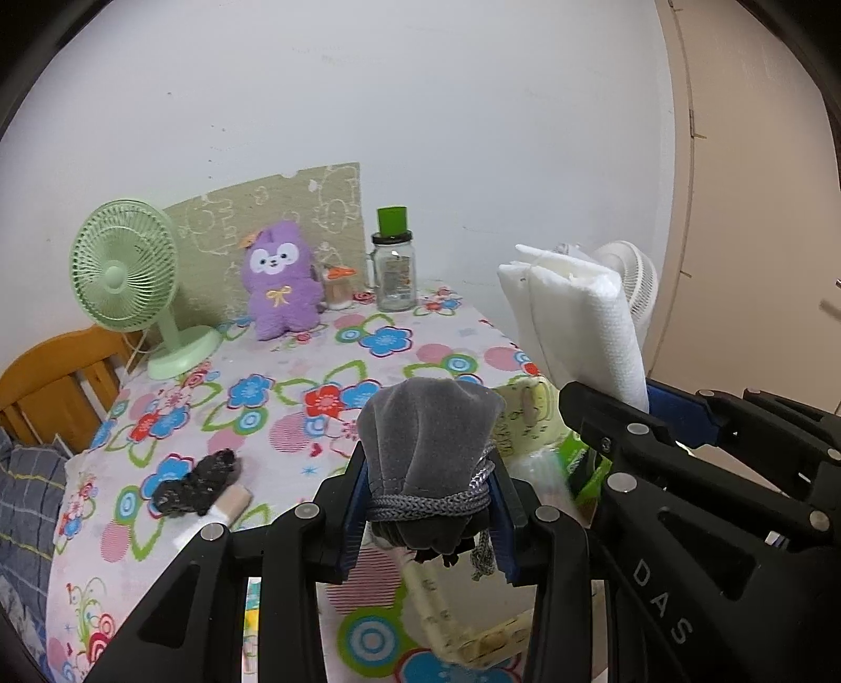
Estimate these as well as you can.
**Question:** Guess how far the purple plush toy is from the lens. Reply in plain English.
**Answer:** Its depth is about 50.4 centimeters.

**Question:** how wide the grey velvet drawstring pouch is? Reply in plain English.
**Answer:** Roughly 3.7 centimeters.

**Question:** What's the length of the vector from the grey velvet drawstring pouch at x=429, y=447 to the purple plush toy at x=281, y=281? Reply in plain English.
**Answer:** 51.4 centimeters

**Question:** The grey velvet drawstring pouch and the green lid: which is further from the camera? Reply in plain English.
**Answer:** the green lid

